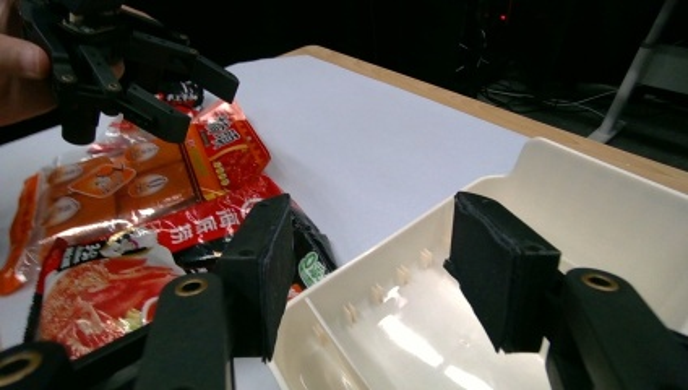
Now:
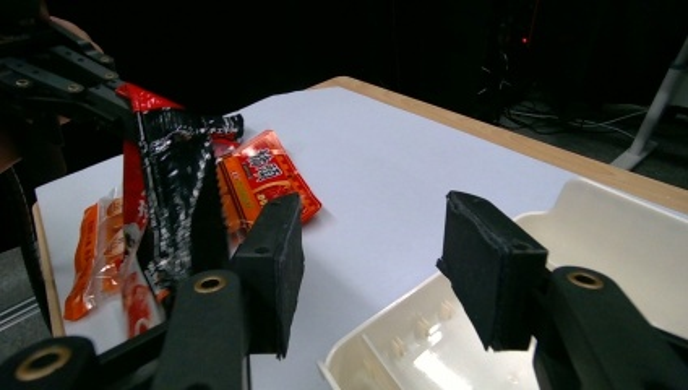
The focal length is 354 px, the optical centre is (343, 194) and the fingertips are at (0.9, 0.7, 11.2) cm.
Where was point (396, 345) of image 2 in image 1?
[348, 311]
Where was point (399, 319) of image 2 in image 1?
[350, 283]
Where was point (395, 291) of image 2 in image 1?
[343, 252]
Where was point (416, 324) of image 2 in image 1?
[369, 289]
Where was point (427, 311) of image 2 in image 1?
[381, 276]
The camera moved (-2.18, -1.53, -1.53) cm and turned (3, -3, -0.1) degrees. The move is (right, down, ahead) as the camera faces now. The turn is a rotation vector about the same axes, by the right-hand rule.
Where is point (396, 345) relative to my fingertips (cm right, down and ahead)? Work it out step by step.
Same point in image 1: (348, 311)
Lens distortion: small
With the camera's turn undone = (348, 311) rotated by (-3, 3, 0.1) degrees = (367, 332)
Disparity in x = 367 - 396 = -29 px
Pixels from centre = 367 - 343 = 24 px
Depth = (focal length × move right - pixels from centre × move ahead) / disparity = (354 × (-2.18) - 24 × (-1.53)) / (-29) = (-771.72 - (-36.72)) / (-29) = -735 / (-29) = 25.3 cm
Right of the camera = (x - centre x) × depth / focal length = (396 - 343) × 25.3 / 354 = 3.8 cm
Down from the camera = (y - centre y) × depth / focal length = (345 - 194) × 25.3 / 354 = 10.8 cm
Offset = (right, down, depth) - fingertips = (3.8, 10.8, 25.3) - (0.9, 0.7, 11.2) = (2.9, 10.1, 14.1) cm
Would closing now pinch that exact spot? no
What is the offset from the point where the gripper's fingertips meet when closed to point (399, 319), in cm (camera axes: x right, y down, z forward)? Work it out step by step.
Same point in image 1: (350, 283)
Lens distortion: small
With the camera's turn undone = (350, 283) rotated by (-3, 3, 0.1) degrees = (369, 303)
Disparity in x = 369 - 399 = -30 px
Pixels from centre = 369 - 343 = 26 px
Depth = (focal length × move right - pixels from centre × move ahead) / disparity = (354 × (-2.18) - 26 × (-1.53)) / (-30) = (-771.72 - (-39.78)) / (-30) = -731.94 / (-30) = 24.4 cm
Right of the camera = (x - centre x) × depth / focal length = (399 - 343) × 24.4 / 354 = 3.9 cm
Down from the camera = (y - centre y) × depth / focal length = (319 - 194) × 24.4 / 354 = 8.6 cm
Offset = (right, down, depth) - fingertips = (3.9, 8.6, 24.4) - (0.9, 0.7, 11.2) = (3.0, 7.9, 13.2) cm
Would closing now pinch that exact spot? no
